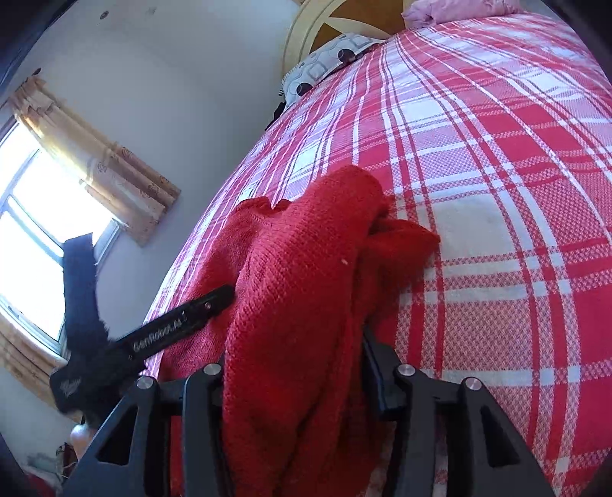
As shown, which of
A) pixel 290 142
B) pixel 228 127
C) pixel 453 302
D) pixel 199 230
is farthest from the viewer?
pixel 228 127

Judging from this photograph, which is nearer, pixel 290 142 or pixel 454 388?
pixel 454 388

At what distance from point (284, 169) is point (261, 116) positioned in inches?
66.17

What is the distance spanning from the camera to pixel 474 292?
0.09 meters

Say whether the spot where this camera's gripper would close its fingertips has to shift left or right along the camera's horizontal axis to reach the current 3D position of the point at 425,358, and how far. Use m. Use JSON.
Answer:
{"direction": "right", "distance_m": 0.051}

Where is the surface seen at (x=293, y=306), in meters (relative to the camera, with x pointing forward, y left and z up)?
(0.080, 0.005, -0.015)

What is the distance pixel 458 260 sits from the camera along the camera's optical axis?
0.331 ft

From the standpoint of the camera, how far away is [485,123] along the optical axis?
0.406 feet

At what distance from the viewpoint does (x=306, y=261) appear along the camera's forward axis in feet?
0.28

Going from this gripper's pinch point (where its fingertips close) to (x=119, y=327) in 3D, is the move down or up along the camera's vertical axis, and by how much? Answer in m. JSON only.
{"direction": "down", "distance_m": 0.331}

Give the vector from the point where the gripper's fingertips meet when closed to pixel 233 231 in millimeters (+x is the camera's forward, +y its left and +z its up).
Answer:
(88, 73, 68)

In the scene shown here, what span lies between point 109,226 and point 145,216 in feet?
0.93

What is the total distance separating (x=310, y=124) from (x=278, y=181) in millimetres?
223

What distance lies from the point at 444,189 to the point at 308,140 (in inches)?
11.04

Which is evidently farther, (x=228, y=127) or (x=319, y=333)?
(x=228, y=127)

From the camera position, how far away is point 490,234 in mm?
93

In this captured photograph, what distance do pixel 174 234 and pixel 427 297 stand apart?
146.9 centimetres

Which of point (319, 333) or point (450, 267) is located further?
point (450, 267)

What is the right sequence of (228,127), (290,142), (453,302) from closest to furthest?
(453,302), (290,142), (228,127)

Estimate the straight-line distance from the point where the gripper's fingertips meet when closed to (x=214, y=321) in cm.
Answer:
8.3

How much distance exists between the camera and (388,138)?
19.6 centimetres

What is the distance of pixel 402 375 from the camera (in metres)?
0.07

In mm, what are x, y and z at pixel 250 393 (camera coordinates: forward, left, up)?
(68, 19, -43)

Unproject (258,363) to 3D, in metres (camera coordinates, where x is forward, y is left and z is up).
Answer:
(0.073, 0.017, -0.034)

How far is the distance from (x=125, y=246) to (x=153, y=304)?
35.06 inches

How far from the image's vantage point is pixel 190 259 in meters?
0.45

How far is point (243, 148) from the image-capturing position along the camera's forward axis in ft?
5.40
